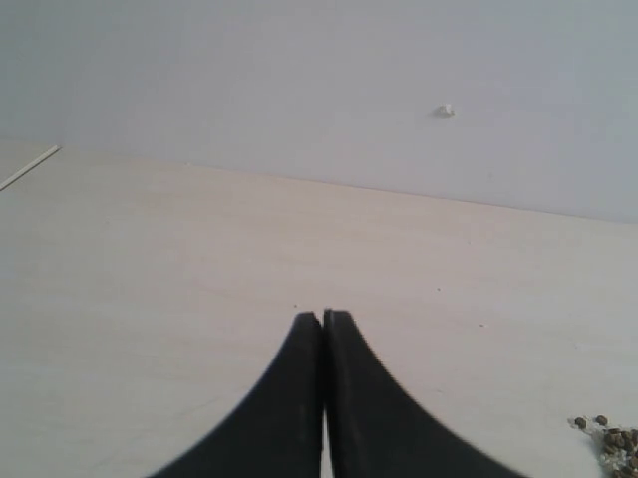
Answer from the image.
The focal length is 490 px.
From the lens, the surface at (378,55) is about 61.2 centimetres away.
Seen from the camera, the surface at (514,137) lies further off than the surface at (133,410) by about 33.5 centimetres.
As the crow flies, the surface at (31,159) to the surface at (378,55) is 46.6 centimetres.
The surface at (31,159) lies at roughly 64.5 centimetres from the camera.
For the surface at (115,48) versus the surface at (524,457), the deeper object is the surface at (115,48).
